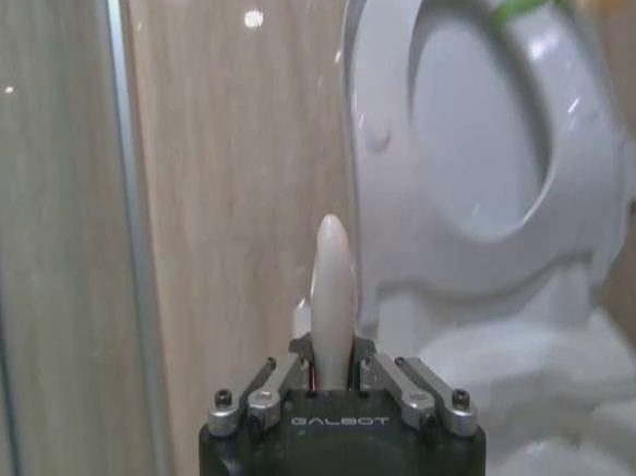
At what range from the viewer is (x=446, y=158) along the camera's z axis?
21.71 inches

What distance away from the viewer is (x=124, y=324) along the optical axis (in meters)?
0.746

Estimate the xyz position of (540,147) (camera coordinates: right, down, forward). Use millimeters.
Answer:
(328, -100, 522)

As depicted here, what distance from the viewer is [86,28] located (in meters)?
0.756

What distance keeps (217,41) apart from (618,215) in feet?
2.550

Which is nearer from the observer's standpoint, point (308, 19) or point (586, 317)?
point (586, 317)

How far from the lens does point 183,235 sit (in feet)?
2.642

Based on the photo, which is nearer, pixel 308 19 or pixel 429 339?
pixel 429 339

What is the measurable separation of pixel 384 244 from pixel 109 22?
0.670 m

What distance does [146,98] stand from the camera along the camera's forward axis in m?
0.791

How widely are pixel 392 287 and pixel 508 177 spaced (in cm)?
23.3

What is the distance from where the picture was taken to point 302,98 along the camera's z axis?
81.6 centimetres

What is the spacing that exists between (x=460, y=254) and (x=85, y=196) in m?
0.749

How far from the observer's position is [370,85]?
0.491m

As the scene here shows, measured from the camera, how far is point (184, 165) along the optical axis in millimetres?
801

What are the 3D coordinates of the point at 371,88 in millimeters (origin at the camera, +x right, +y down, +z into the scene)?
(73, -155, 490)

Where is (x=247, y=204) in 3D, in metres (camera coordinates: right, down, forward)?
(-0.164, -0.058, 0.812)

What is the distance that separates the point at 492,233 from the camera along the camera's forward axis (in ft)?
1.635

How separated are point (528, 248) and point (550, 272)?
5.0 cm

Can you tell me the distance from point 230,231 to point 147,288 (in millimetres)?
206
